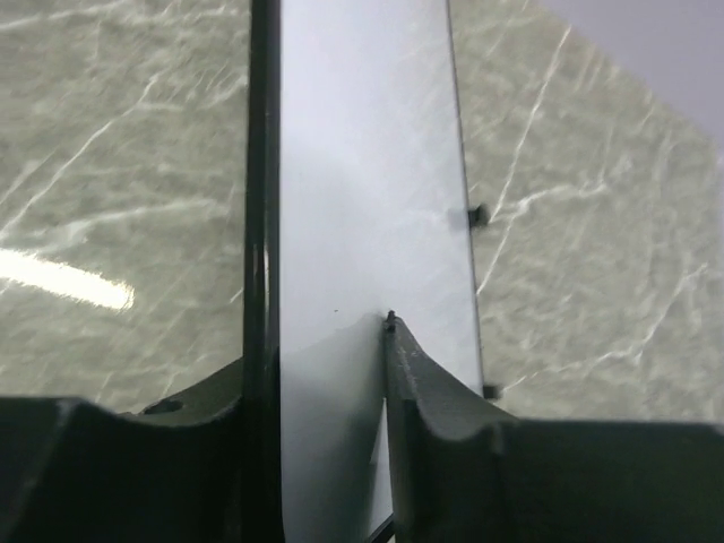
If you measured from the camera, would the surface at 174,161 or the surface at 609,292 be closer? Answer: The surface at 174,161
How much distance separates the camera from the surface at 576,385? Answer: Approximately 0.427m
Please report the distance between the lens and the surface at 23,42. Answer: Approximately 0.267m
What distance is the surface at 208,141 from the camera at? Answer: Approximately 0.308m
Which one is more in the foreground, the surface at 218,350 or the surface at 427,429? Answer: The surface at 427,429
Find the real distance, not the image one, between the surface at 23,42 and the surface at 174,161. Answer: Approximately 0.108m
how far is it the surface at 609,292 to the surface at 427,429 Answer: Approximately 0.491m
